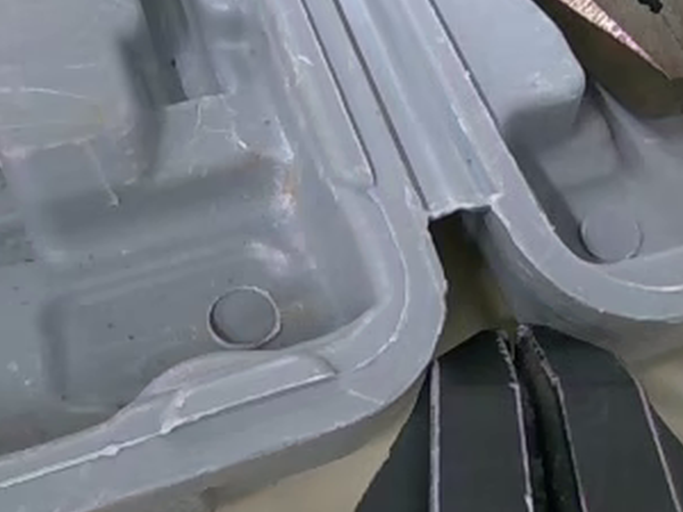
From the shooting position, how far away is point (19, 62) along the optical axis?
0.337ft

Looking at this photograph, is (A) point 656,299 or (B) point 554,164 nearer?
(A) point 656,299

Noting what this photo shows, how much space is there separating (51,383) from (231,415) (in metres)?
0.033

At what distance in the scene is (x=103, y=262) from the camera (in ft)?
0.345

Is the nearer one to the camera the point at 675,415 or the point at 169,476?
the point at 169,476

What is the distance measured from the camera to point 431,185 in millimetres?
93

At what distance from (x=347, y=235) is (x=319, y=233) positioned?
0.010m

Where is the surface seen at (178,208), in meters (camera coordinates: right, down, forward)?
(-0.018, -0.005, 0.105)

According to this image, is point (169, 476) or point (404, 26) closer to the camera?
point (169, 476)

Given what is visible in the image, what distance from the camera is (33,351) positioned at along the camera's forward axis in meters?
0.101

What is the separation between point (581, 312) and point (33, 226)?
60mm

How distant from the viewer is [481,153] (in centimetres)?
9.5

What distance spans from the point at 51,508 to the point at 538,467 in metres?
0.041

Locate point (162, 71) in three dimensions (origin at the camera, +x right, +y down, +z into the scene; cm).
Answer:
(-2.2, -2.3, 11.4)

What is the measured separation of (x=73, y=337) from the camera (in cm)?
10.2

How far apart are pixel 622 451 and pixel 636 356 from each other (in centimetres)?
3.3

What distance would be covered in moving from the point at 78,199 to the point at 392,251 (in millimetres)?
37

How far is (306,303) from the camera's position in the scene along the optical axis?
106 millimetres

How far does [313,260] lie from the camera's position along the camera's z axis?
0.108 m

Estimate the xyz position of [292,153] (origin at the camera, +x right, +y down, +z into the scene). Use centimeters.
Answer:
(-0.5, -1.2, 10.4)

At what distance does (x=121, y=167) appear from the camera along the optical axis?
100mm
